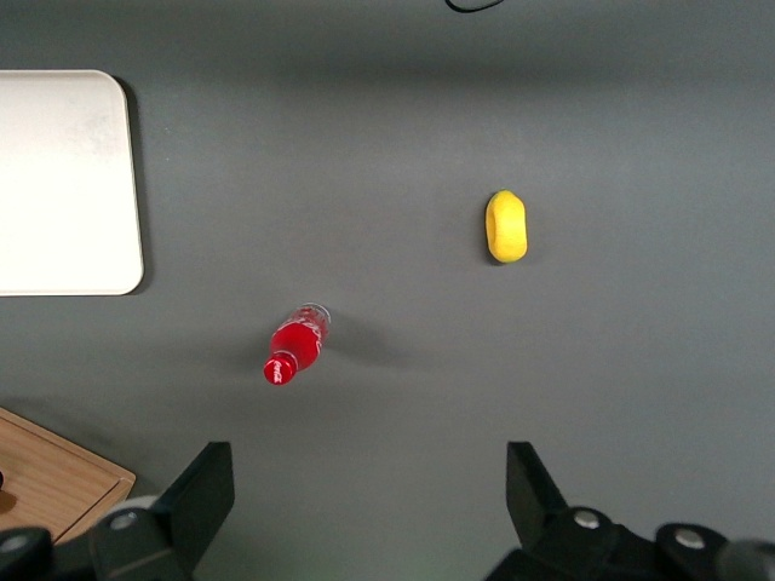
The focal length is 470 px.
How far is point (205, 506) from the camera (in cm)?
12.2
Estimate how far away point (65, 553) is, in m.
0.10
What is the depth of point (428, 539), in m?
0.67
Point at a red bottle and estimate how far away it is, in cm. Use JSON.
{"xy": [293, 345], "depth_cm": 46.2}
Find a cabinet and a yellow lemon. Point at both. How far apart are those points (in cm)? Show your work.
Cabinet: pixel (55, 487), depth ≈ 56.0 cm
Yellow lemon: pixel (505, 228), depth ≈ 54.4 cm
Offset across the image ≈ 62.3 cm
Depth offset = 56.0 - 54.4 = 1.6 cm
Distance = sqrt(offset across the image^2 + depth offset^2) = sqrt(62.3^2 + 1.6^2) = 62.3 cm
